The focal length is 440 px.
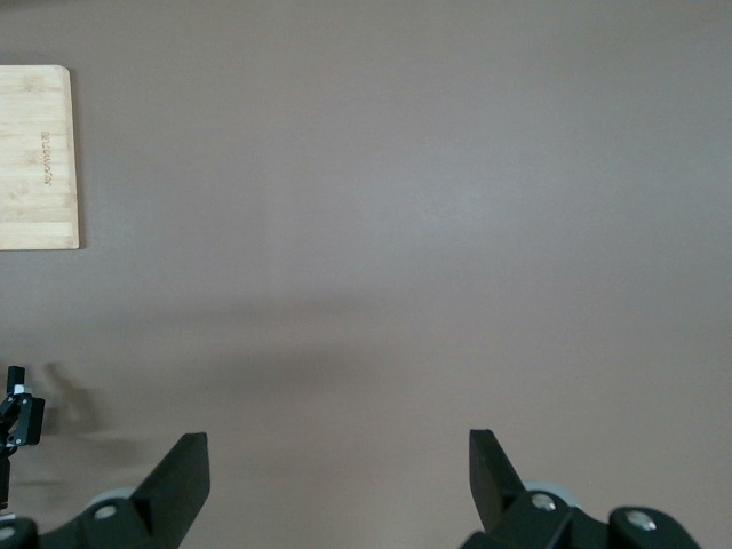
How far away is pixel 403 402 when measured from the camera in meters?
0.617

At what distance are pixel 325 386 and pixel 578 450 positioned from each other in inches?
14.44

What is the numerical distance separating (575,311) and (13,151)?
78.8 centimetres

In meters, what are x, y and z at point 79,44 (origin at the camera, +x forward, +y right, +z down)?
(0.588, -0.388, -0.312)

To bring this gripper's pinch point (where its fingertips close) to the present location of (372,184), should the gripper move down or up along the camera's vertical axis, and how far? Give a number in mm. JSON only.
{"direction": "up", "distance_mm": 183}

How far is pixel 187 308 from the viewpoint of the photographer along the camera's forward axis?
611 mm

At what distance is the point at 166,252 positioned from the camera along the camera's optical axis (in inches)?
23.87

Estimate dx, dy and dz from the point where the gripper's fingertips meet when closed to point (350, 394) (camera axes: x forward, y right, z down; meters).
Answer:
(0.453, -0.015, 0.104)

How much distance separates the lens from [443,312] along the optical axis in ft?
1.994

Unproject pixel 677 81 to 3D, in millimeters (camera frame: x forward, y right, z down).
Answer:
(582, 410, -259)

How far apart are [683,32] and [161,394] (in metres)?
0.858

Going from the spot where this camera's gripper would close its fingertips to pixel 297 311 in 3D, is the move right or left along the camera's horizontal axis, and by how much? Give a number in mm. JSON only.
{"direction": "left", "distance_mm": 87}

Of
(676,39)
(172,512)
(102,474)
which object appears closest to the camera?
(172,512)

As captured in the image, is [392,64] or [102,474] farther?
[102,474]

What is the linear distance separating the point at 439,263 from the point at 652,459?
41.0 centimetres

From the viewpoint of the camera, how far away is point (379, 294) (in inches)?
23.90

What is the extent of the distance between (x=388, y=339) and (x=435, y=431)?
147mm

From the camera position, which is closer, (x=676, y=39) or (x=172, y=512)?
(x=172, y=512)

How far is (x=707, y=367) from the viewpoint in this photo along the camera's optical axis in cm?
60.8

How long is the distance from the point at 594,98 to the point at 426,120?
0.742 feet

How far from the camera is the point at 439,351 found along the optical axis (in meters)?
0.611

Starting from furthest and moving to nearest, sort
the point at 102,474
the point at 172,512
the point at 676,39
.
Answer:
the point at 102,474 → the point at 676,39 → the point at 172,512

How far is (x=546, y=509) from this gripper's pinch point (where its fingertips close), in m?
0.082

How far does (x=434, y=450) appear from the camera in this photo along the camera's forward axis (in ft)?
2.038

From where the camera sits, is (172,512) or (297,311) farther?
(297,311)

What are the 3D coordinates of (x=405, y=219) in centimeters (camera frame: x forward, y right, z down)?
(59.9, 4.9, -7.7)

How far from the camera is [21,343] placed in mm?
616
